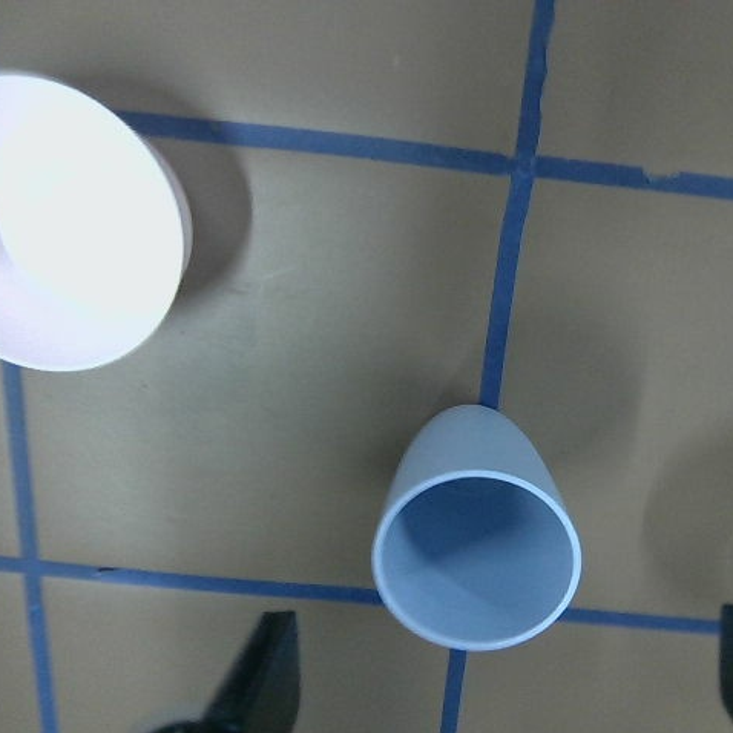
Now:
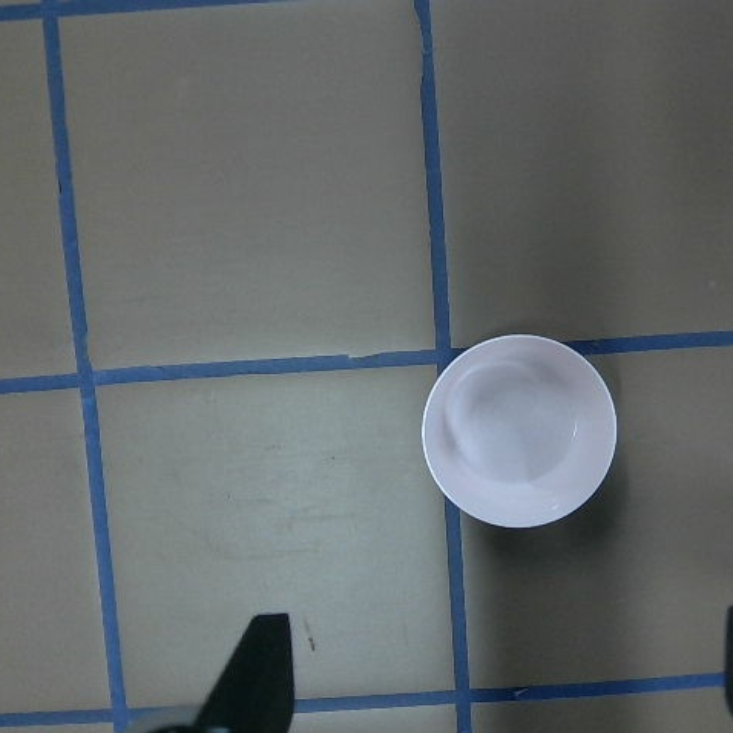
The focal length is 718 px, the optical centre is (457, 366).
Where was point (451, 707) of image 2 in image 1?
[16, 578]
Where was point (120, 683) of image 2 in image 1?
out of view
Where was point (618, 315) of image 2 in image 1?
[251, 86]
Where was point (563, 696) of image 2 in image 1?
[154, 583]
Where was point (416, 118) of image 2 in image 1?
out of view
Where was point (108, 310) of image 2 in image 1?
out of view
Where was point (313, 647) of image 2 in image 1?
out of view
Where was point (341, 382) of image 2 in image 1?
out of view
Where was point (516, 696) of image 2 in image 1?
[92, 574]
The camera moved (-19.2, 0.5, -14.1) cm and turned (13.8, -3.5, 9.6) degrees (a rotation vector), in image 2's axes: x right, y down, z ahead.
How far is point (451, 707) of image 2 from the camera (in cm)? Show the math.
Same point in image 1: (16, 578)
Lens distortion: small
Without the rotation = (16, 578) rotated by (-13.8, 3.5, -9.6) degrees = (85, 849)
Disparity in x = 85 − 451 = -366 px
Pixels from centre = 85 − 457 = -372 px
Depth = (focal length × move right − pixels from centre × move ahead) ÷ disparity = (718 × (-19.2) − (-372) × (-14.1)) ÷ (-366) = (-13785.6 − 5245.2) ÷ (-366) = -19030.8 ÷ (-366) = 52.0 cm
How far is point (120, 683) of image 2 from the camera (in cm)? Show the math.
Same point in image 1: out of view, so can't triangulate
Depth ≈ 51.0 cm
